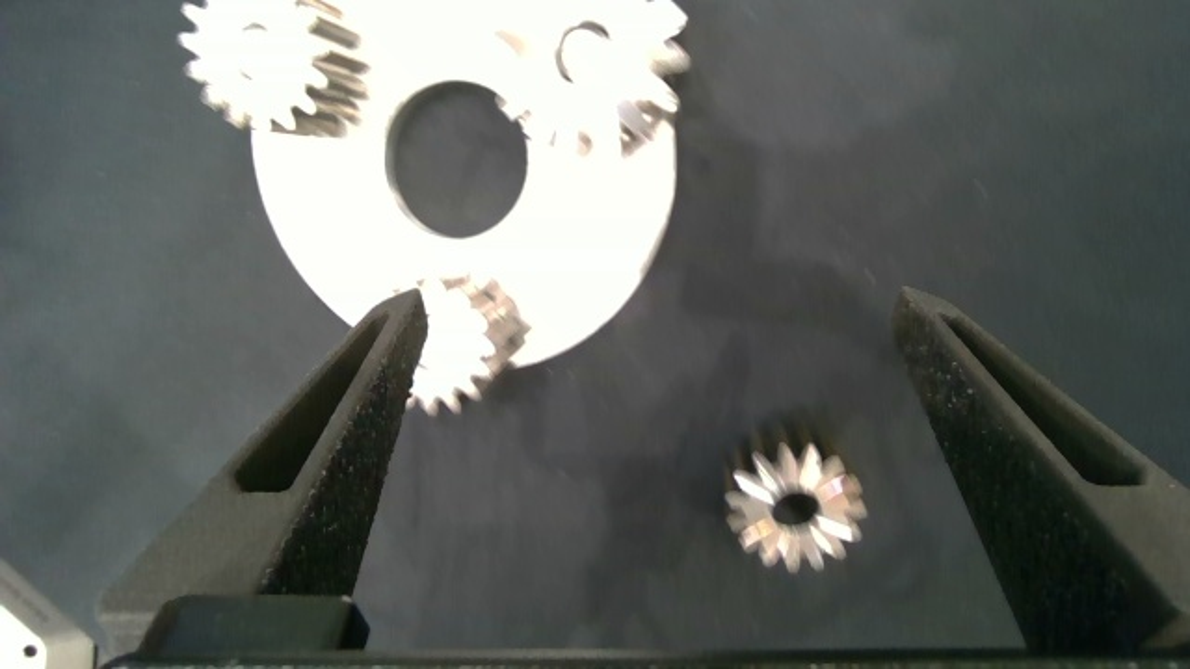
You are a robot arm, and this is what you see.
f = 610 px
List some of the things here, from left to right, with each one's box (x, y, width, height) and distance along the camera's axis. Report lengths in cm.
1. silver metal gear: [178, 0, 190, 136], 16.5 cm
2. white round plate: [253, 0, 422, 366], 19.3 cm
3. silver metal gear: [409, 277, 121, 139], 18.4 cm
4. silver metal gear: [500, 0, 190, 152], 16.5 cm
5. silver metal gear: [725, 442, 141, 130], 19.3 cm

